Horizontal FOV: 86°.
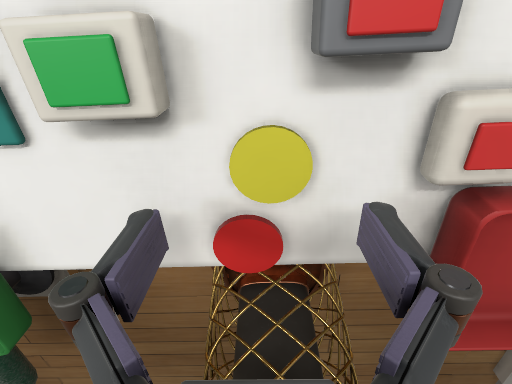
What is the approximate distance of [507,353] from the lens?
170.3 centimetres

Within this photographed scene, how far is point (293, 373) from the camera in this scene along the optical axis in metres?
0.81

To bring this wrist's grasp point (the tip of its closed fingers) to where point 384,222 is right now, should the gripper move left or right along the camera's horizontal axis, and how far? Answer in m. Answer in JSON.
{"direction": "right", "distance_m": 0.051}

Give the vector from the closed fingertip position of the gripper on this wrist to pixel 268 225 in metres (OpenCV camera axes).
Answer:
(0.005, 0.004, 0.033)

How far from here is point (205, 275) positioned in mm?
1422

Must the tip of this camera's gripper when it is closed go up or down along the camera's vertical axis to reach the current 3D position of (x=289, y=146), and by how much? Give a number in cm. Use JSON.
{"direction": "up", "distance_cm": 4.1}

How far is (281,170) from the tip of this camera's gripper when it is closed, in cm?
3.4

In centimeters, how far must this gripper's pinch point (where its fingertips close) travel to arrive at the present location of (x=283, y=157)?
3.9

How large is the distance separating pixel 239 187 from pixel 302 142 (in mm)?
43

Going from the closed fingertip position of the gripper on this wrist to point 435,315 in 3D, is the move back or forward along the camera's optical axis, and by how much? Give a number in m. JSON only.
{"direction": "back", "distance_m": 0.060}

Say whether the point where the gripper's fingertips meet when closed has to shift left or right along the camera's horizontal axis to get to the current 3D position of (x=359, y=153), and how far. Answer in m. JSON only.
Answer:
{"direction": "right", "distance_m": 0.054}

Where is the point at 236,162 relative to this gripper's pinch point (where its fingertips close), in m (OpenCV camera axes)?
(-0.013, -0.033, 0.013)

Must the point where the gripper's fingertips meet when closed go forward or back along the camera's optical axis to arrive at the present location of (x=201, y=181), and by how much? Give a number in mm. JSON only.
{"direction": "forward", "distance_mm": 24}

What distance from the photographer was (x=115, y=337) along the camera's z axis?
0.244 feet

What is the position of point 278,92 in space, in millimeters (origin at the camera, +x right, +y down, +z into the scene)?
(11, -49, 134)

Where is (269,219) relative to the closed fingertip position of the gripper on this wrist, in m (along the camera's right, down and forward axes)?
(0.006, 0.001, 0.036)

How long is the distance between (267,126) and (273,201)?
4.5 cm

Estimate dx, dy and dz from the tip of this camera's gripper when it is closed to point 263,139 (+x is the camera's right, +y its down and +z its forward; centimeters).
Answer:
(0.2, -4.4, 0.6)

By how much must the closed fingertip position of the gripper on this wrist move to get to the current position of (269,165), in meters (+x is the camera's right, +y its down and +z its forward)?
(0.005, -0.031, 0.013)

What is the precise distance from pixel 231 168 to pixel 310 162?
4.3 centimetres
